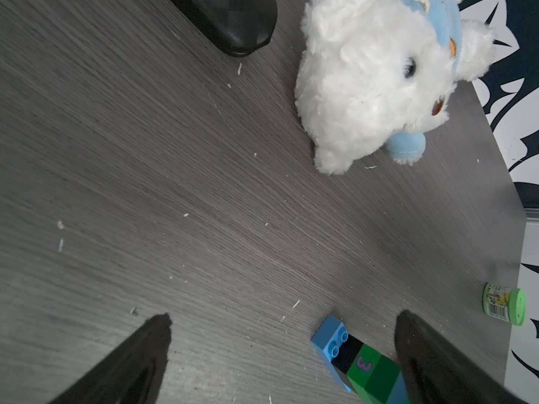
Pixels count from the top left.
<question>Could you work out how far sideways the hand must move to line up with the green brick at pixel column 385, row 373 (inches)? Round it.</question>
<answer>Right by 3 inches</answer>
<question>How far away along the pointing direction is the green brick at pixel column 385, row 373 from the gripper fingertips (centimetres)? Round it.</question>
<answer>5 centimetres</answer>
